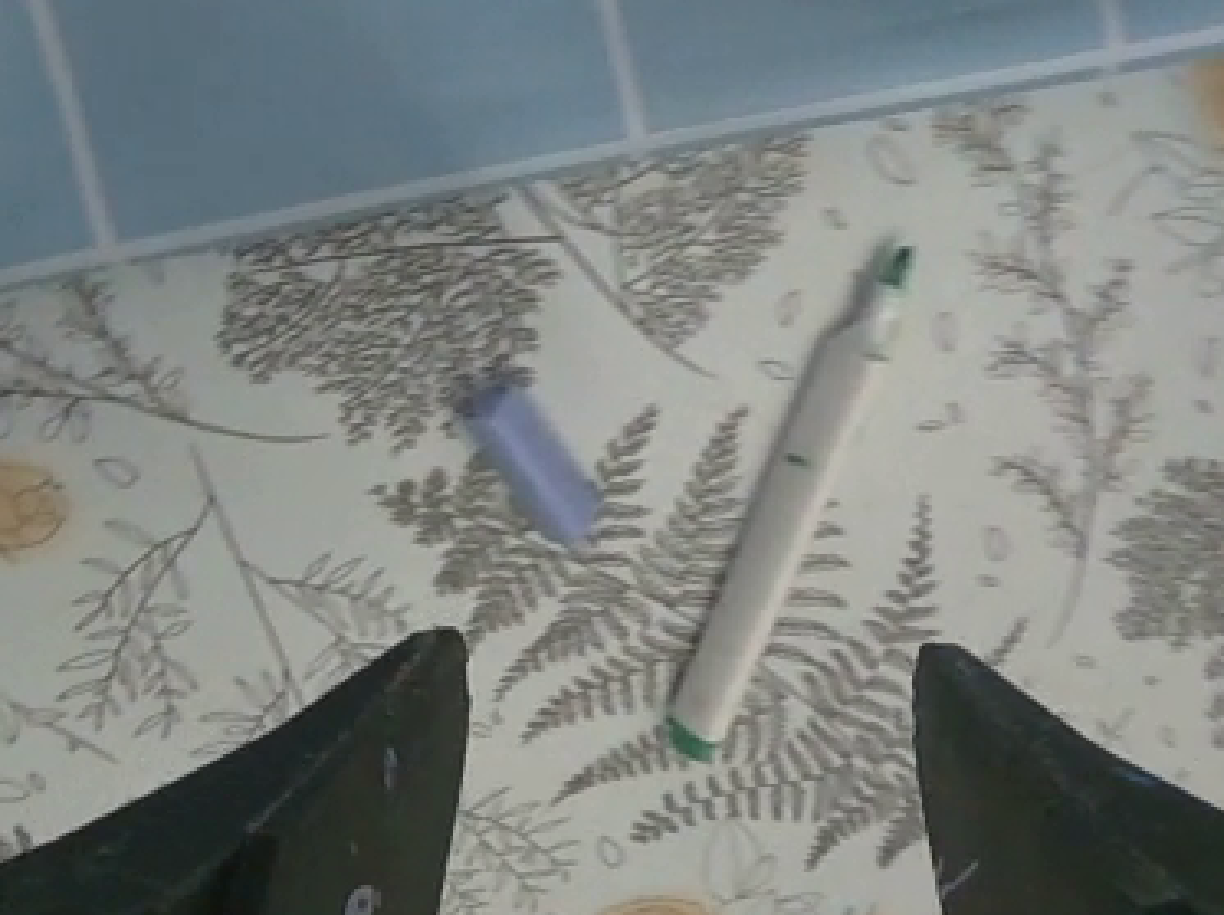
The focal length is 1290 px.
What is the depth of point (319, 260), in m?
0.216
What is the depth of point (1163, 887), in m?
0.079
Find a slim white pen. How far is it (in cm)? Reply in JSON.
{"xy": [848, 365], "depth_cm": 24.1}
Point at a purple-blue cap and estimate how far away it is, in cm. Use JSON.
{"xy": [559, 496], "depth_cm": 23.6}
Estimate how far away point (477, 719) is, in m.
0.263
